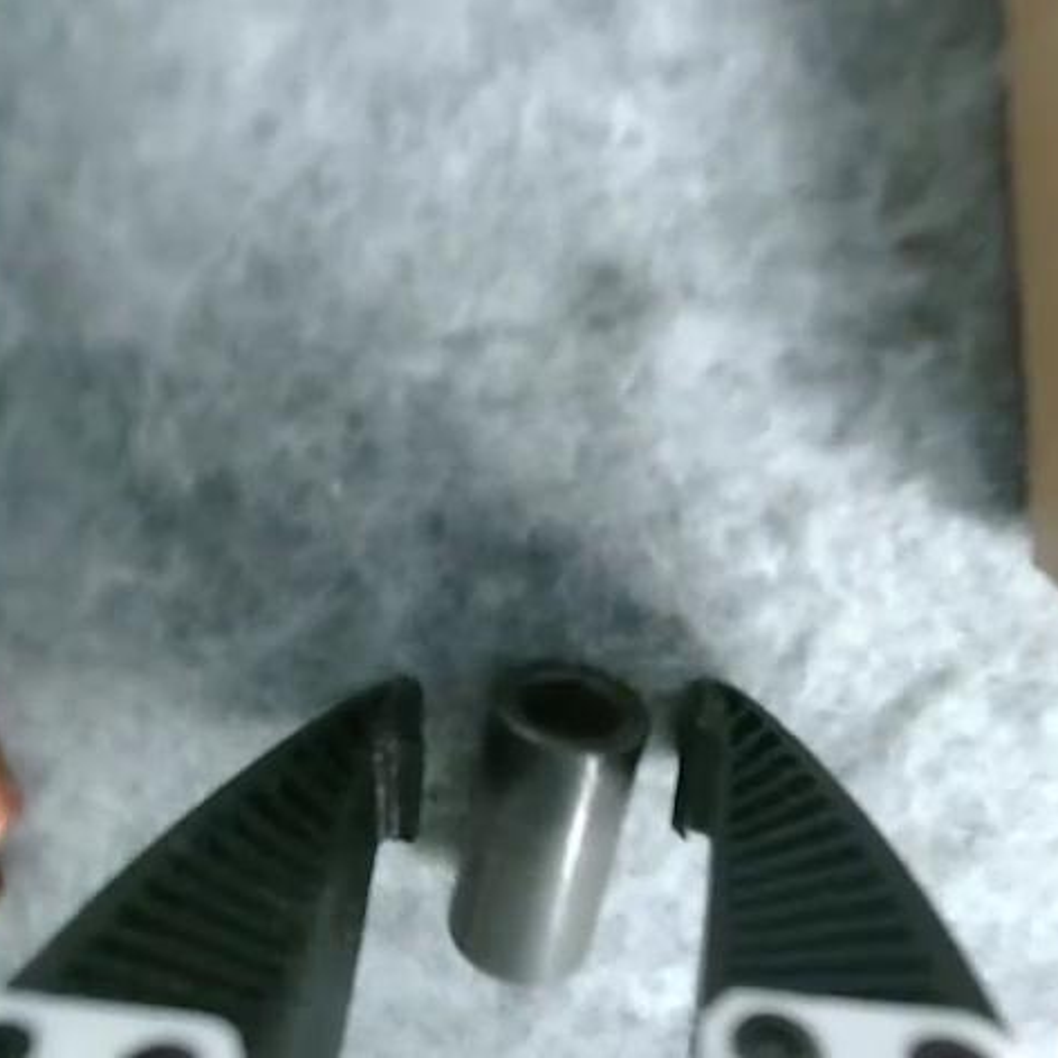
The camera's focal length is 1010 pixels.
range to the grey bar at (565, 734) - 10 centimetres.
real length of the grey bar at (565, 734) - 3 centimetres.
